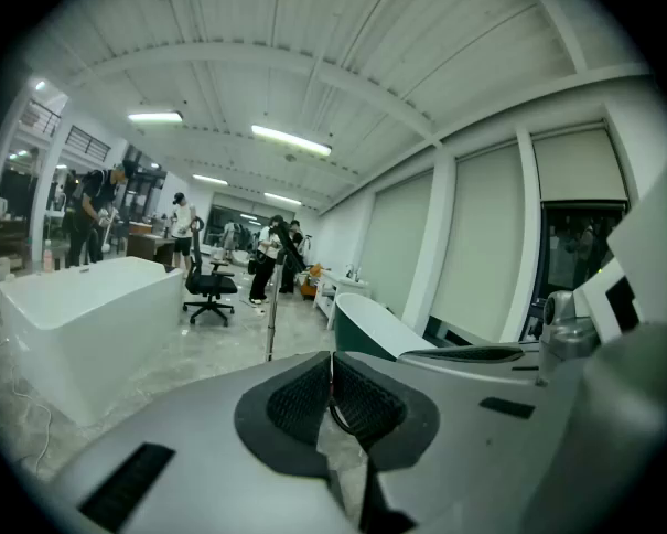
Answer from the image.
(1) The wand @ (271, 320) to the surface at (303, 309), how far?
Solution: approximately 224 centimeters
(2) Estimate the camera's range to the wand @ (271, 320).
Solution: approximately 82 centimeters
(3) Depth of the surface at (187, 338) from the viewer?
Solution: approximately 120 centimeters
